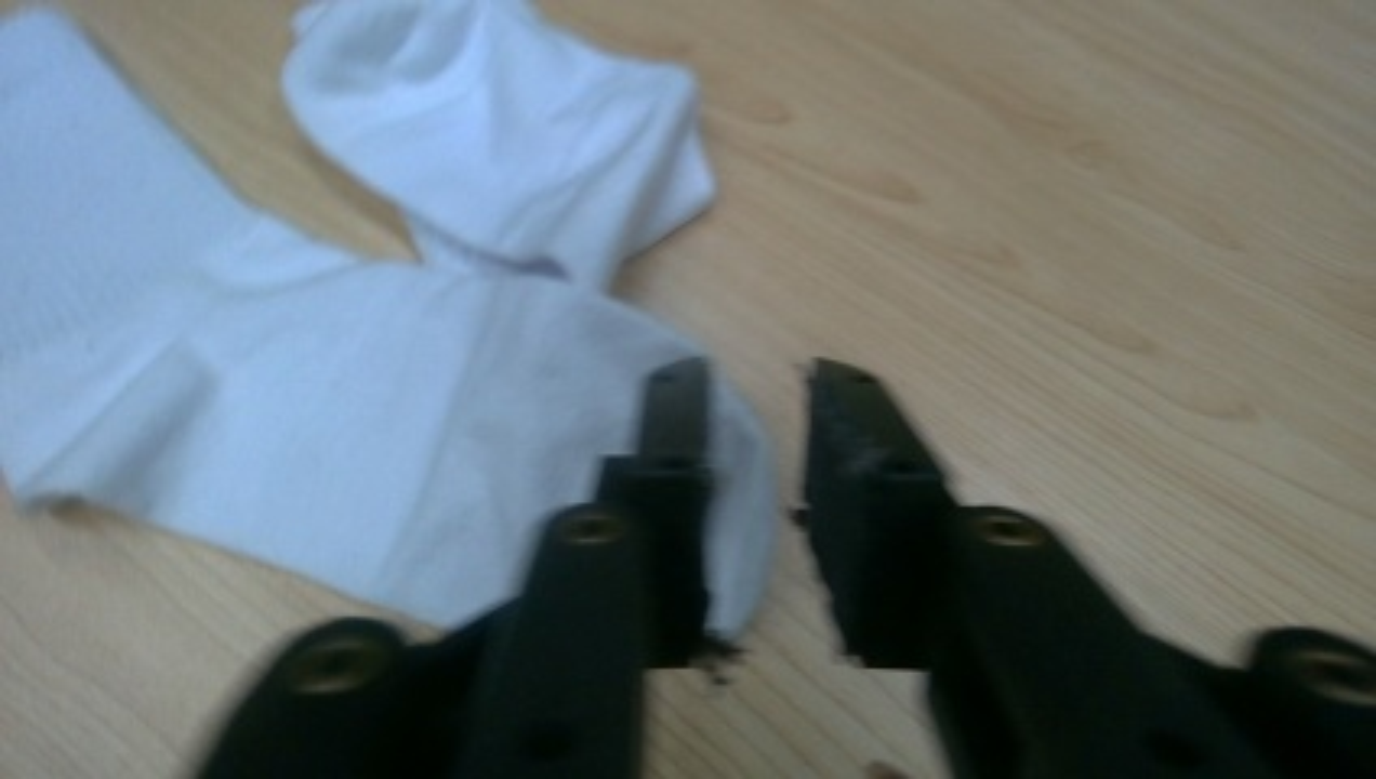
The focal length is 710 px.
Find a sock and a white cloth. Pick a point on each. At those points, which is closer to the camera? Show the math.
Sock: at (517, 134), depth ≈ 21.4 cm
White cloth: at (342, 413), depth ≈ 17.5 cm
Comparison: 17.5 < 21.4
Answer: white cloth
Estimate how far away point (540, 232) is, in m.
0.20
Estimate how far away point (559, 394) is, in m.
0.18
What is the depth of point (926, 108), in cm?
24.1
